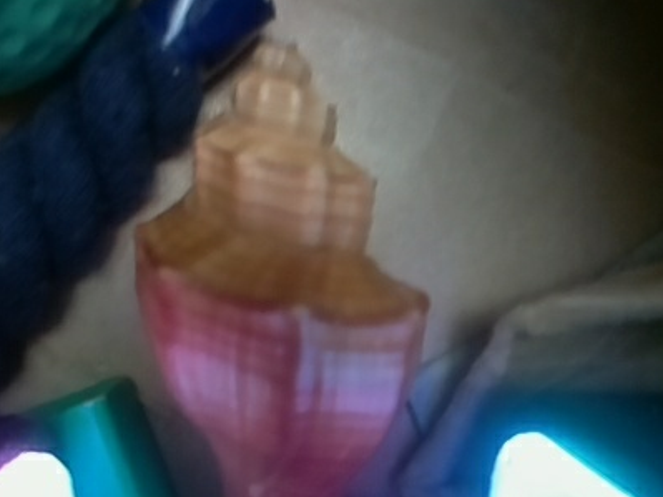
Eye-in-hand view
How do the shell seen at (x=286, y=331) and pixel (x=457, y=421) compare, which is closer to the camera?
The shell seen at (x=286, y=331) sits closer.

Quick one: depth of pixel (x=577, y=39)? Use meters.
Somewhere near 0.08 meters.

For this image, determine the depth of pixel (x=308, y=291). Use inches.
About 2 inches.

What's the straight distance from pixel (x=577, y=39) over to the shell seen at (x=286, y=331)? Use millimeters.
Somewhere around 60 millimeters.

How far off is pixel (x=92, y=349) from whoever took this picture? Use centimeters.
Pixel (x=92, y=349) sits about 7 centimeters away.

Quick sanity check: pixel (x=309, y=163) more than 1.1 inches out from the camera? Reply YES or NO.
YES

